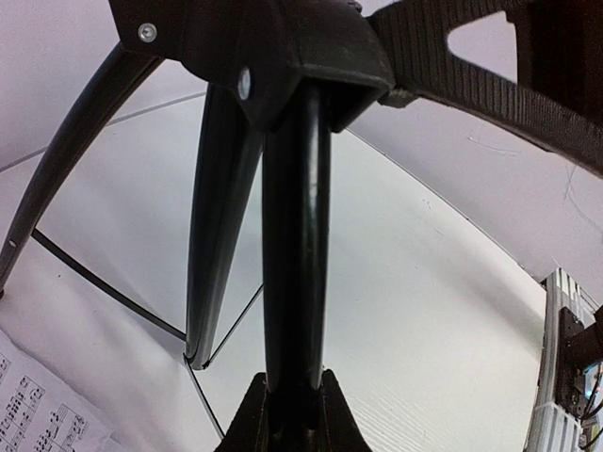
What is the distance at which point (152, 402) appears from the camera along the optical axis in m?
0.209

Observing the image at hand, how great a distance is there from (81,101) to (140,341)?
221mm

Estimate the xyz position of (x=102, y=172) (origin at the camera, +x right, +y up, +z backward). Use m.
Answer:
(-0.235, 0.059, -0.347)

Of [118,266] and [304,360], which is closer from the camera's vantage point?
[304,360]

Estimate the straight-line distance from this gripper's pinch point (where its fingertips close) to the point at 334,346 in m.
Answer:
0.213

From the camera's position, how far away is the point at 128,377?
8.48 inches

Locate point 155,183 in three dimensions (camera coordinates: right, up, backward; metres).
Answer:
(-0.165, 0.045, -0.364)

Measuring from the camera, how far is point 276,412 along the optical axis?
0.067m

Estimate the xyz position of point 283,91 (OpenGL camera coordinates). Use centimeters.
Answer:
(-0.2, 2.3, -5.3)

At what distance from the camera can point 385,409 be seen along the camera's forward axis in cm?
25.7

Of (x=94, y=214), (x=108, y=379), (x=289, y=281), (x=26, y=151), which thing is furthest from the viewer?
(x=26, y=151)

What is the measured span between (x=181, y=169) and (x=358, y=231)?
24.1cm

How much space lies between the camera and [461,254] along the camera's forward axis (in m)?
0.442

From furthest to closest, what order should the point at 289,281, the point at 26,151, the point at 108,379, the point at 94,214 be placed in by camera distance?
the point at 26,151
the point at 94,214
the point at 108,379
the point at 289,281

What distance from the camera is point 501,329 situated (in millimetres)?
363

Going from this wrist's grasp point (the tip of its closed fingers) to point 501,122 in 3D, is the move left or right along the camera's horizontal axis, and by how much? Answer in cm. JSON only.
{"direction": "right", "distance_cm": 4.8}

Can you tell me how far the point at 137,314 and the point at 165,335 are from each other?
0.108 ft

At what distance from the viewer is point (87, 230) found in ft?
0.954

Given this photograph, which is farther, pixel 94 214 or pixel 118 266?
pixel 94 214

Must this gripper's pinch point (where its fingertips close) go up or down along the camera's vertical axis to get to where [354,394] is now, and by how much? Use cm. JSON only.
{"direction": "down", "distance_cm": 10.7}

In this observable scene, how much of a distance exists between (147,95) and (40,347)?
16.03 inches

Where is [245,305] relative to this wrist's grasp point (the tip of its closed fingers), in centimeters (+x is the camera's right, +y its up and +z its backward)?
(-4.4, -2.7, -20.1)

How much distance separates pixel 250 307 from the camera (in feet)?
0.969

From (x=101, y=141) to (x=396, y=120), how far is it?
496mm

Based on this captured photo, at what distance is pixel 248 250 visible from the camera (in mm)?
340

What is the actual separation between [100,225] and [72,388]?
0.172 meters

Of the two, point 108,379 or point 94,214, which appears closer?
point 108,379
